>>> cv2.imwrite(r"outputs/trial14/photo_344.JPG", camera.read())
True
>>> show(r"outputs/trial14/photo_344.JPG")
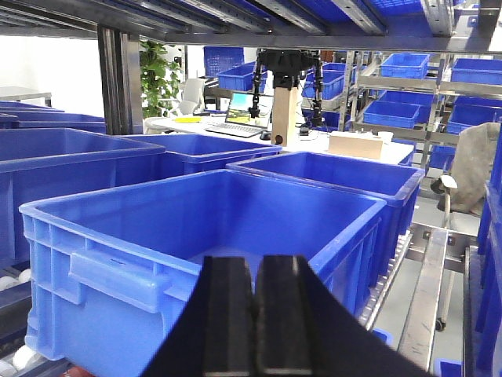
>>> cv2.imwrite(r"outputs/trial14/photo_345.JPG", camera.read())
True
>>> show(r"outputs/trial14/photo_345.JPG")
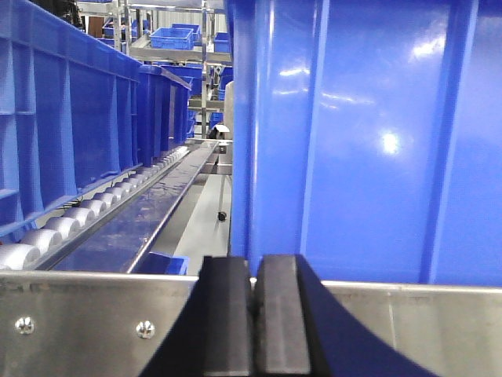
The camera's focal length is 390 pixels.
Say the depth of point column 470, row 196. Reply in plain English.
Looking through the camera, point column 470, row 196 is about 213 mm away.
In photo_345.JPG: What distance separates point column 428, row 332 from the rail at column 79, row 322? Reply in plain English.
The Euclidean distance from point column 428, row 332 to the rail at column 79, row 322 measures 186 mm.
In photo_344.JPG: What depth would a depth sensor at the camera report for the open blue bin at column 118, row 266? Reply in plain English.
Measured from the camera, the open blue bin at column 118, row 266 is 346 mm away.
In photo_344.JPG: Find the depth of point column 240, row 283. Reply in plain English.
Point column 240, row 283 appears at a camera distance of 103 mm.
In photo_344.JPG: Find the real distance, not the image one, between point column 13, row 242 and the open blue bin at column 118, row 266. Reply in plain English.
The segment joining point column 13, row 242 and the open blue bin at column 118, row 266 has a length of 356 mm.
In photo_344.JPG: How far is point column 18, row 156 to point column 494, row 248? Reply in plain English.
As the crow flies, point column 18, row 156 to point column 494, row 248 is 1048 mm.
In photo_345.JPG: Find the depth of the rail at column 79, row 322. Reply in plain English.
The rail at column 79, row 322 sits 201 mm from the camera.
